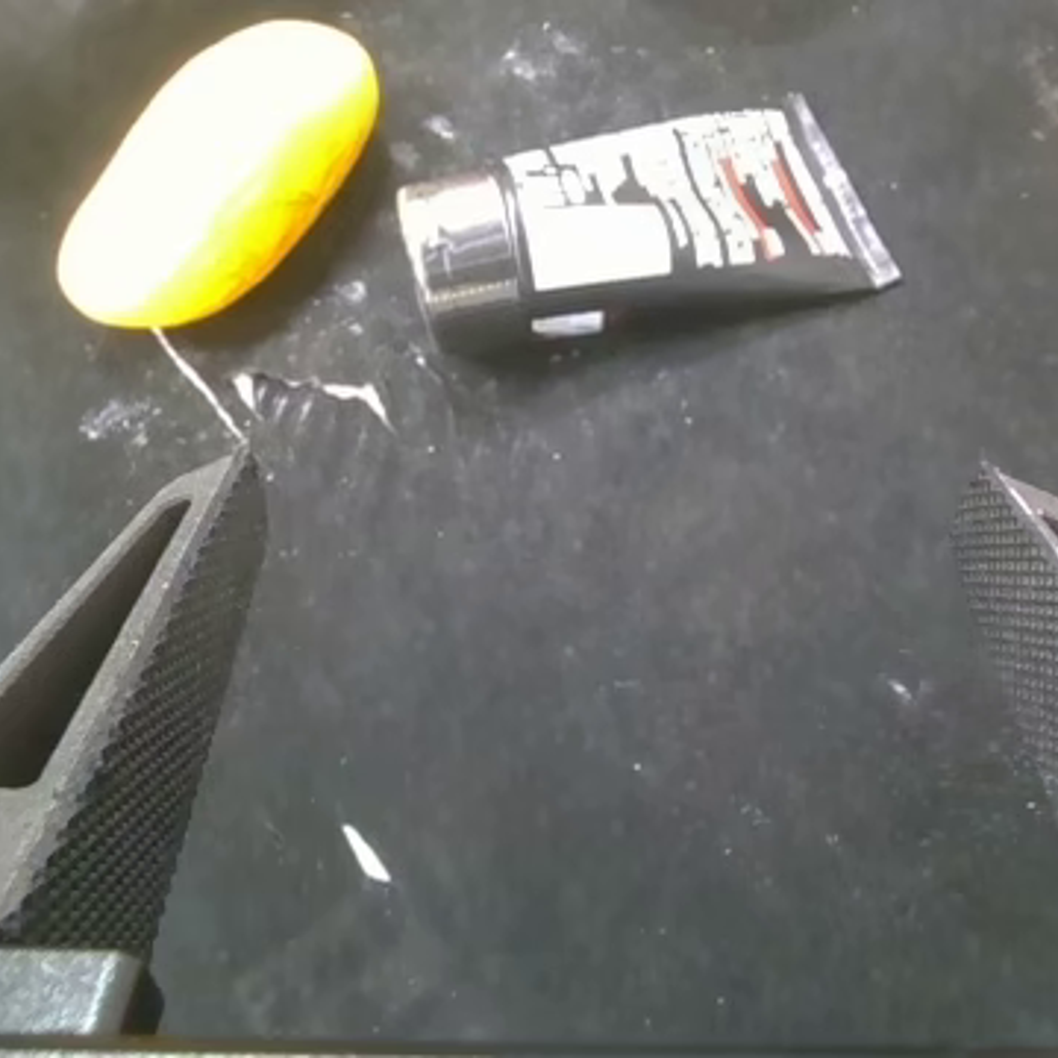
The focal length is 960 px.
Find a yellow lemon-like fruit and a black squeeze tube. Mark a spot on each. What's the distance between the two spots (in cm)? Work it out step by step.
Yellow lemon-like fruit: at (227, 171), depth: about 28.6 cm
Black squeeze tube: at (692, 210), depth: about 25.8 cm
Gap in the image plane: about 13.7 cm
Depth gap = 28.6 - 25.8 = 2.8 cm
Distance = sqrt(gap in the image plane^2 + depth gap^2) = sqrt(13.7^2 + 2.8^2) = 14.0 cm
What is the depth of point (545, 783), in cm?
23.7
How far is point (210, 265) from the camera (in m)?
0.29
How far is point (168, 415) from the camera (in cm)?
30.7
